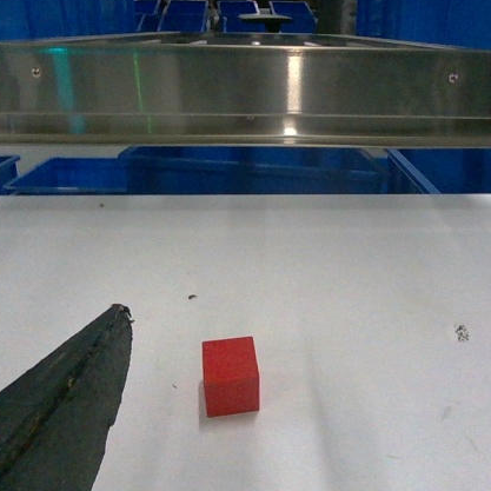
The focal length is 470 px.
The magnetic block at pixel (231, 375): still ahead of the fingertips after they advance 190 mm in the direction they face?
No
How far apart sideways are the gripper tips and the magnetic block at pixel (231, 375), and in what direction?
Left: 4.3 cm
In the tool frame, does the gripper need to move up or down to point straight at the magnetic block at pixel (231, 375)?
Down
